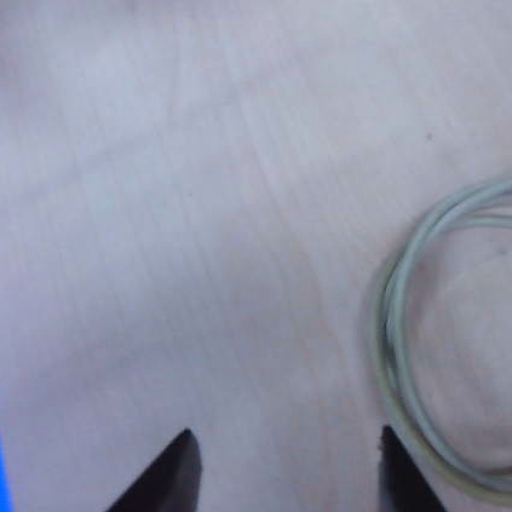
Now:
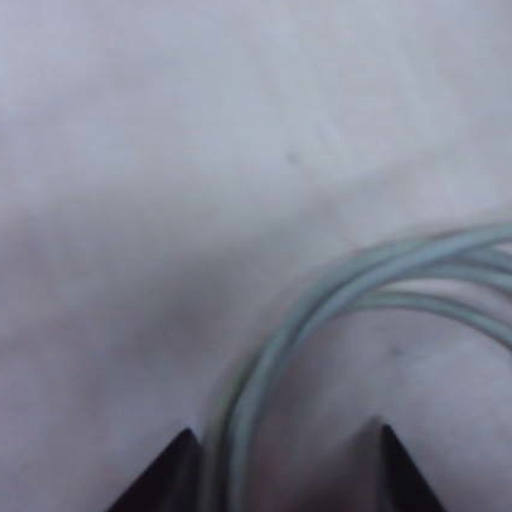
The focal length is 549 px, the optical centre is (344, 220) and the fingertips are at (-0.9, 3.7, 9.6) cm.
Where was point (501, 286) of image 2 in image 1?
out of view
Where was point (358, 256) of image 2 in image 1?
[469, 186]
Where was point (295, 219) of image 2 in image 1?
[433, 174]
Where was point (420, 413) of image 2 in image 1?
out of view
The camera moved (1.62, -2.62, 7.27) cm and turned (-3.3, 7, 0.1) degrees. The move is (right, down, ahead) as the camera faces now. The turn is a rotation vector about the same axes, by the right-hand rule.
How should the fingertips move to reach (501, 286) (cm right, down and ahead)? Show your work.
In image 1: out of view, so can't triangulate
Estimated depth ≈ 10.9 cm
Right of the camera = (x - centre x) · depth / focal length = (501 - 344) · 10.9 / 549 = 3.1 cm
Down from the camera = (y - centre y) · depth / focal length = (286 - 220) · 10.9 / 549 = 1.3 cm
Offset = (right, down, depth) - fingertips = (3.1, 1.3, 10.9) - (-0.9, 3.7, 9.6) = (4.0, -2.4, 1.3) cm
Is that point where the fingertips would close? no
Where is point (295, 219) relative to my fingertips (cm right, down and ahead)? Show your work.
In image 1: (433, 174)
Lens distortion: small
Without the rotation = (433, 174) rotated by (3.3, -7, -0.1) degrees = (365, 143)
Parallax in y = 143 - 219 = -76 px
Pixels from centre = 143 - 220 = -77 px
Depth = (focal length · move down - pixels from centre · move ahead) / parallax = (549 · (-2.62) - (-77) · 7.27) / (-76) = (-1438.38 - (-559.79)) / (-76) = -878.59 / (-76) = 11.6 cm
Right of the camera = (x - centre x) · depth / focal length = (295 - 344) · 11.6 / 549 = -1.0 cm
Down from the camera = (y - centre y) · depth / focal length = (219 - 220) · 11.6 / 549 = 0.0 cm
Offset = (right, down, depth) - fingertips = (-1.0, 0.0, 11.6) - (-0.9, 3.7, 9.6) = (-0.1, -3.7, 2.0) cm
Is that point where the fingertips would close? no
